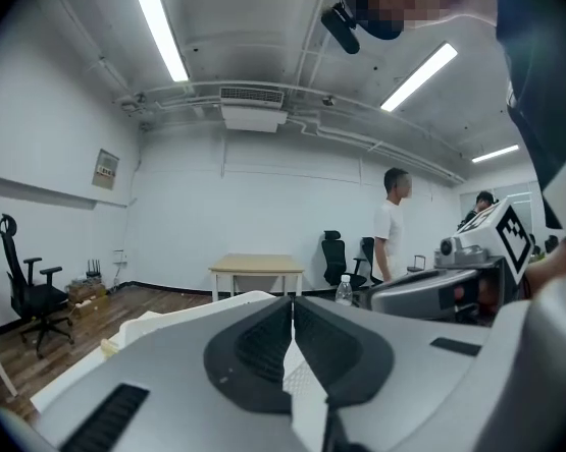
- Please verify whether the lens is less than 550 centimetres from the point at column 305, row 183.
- Yep.
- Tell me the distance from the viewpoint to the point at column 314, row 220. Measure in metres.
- 2.62 metres.
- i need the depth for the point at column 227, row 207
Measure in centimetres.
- 245 centimetres.
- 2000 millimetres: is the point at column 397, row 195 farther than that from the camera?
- Nope.
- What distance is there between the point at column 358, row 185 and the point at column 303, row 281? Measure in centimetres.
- 207 centimetres.
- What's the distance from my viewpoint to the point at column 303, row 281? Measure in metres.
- 2.59 metres.
